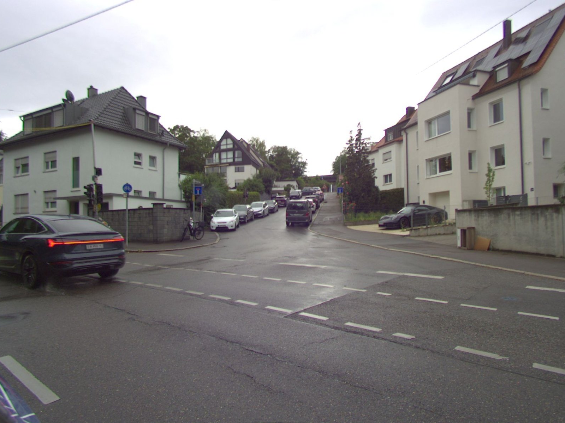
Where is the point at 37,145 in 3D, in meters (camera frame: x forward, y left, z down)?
(27.54, 19.29, -5.08)

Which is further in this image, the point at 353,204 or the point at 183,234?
the point at 353,204

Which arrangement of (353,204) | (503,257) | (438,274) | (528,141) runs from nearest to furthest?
(438,274)
(503,257)
(528,141)
(353,204)

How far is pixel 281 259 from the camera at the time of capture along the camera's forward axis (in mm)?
11313

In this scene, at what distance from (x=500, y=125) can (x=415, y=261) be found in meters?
18.4

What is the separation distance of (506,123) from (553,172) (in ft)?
13.3

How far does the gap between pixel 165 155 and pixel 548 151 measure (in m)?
27.6

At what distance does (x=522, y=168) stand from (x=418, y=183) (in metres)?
9.93

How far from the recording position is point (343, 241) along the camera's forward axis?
1752 cm

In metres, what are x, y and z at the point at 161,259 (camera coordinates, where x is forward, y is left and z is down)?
(12.79, 4.43, 1.70)

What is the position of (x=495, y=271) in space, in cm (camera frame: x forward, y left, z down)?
(826, -495, 136)

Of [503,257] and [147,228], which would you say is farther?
[147,228]

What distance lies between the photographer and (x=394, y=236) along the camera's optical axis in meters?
18.3

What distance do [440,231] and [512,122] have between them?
10.4m

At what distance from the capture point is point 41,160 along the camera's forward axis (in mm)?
27152

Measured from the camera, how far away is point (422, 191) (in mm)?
28802

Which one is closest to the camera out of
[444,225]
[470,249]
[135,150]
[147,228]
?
[470,249]

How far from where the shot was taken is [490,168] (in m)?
21.7

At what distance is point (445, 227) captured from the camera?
1823 centimetres

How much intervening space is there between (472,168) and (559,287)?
21.4 m

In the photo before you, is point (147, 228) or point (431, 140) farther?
point (431, 140)

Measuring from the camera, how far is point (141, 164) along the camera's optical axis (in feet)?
90.9

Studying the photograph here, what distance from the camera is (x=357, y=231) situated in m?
22.8
